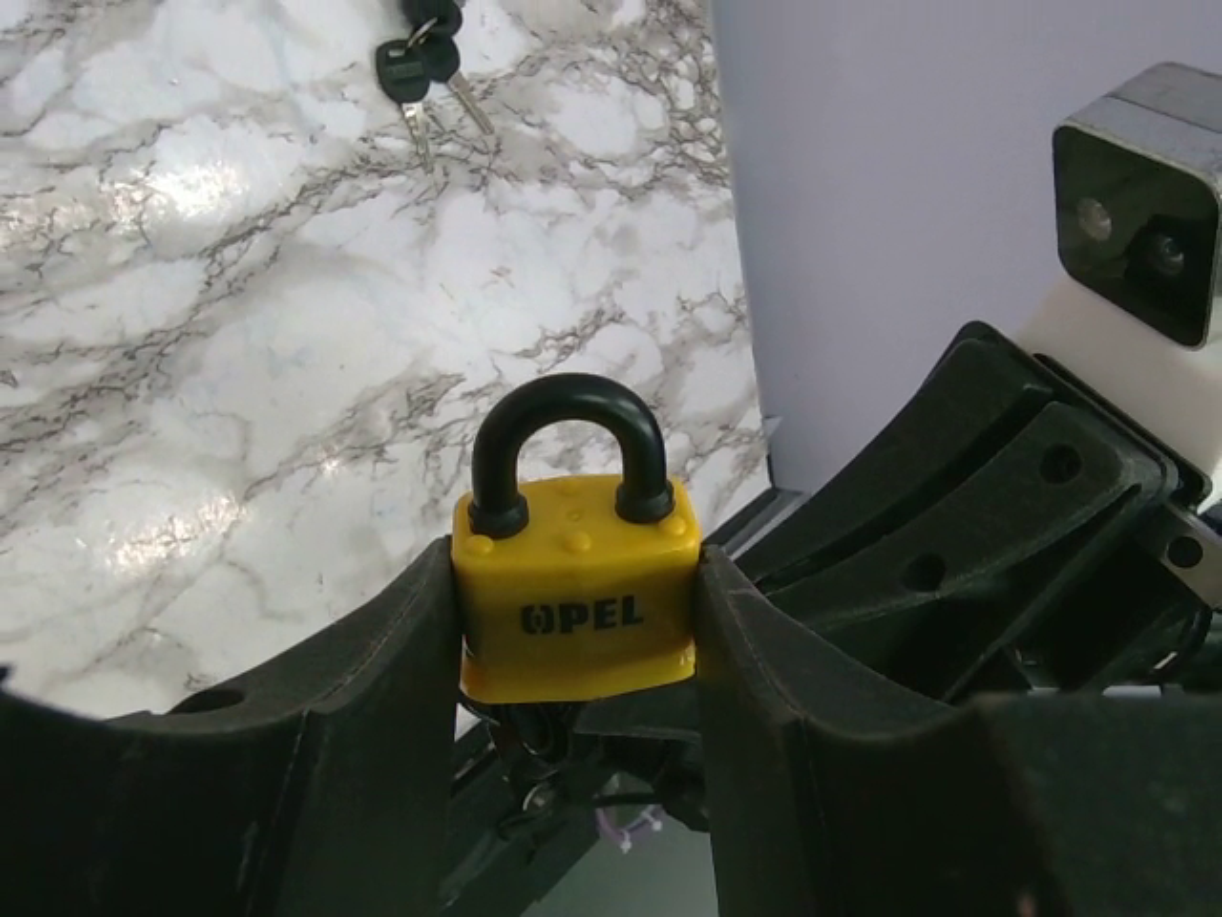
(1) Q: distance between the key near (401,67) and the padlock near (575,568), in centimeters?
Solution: Just about 34.0 centimeters.
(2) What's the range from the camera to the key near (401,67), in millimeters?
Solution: Close to 370 millimeters.
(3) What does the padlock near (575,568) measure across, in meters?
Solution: About 0.043 meters across.
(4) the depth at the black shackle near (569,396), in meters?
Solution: Close to 0.120 meters.
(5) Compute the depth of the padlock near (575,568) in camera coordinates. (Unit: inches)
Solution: 5.0 inches or so.
